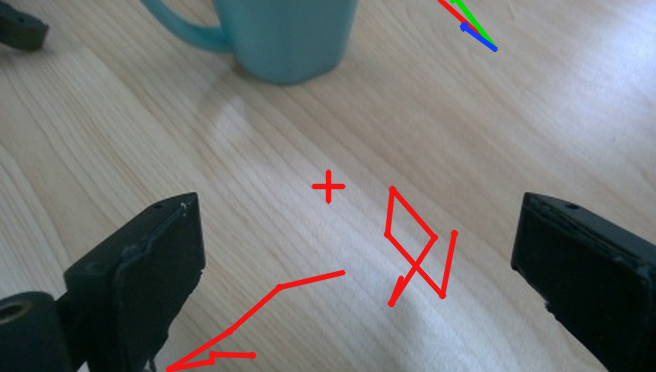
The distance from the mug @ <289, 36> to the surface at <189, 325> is 0.14 metres.
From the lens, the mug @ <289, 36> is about 0.16 metres away.
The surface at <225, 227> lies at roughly 0.16 metres from the camera.
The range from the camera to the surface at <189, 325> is 0.14 metres.
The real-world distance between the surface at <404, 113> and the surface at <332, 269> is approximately 0.10 metres.
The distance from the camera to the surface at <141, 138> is 0.18 metres.
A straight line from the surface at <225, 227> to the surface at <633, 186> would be 0.21 metres long.
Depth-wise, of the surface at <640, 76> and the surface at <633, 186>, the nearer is the surface at <633, 186>.
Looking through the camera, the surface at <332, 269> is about 0.15 metres away.
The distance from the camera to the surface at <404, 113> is 0.19 metres.
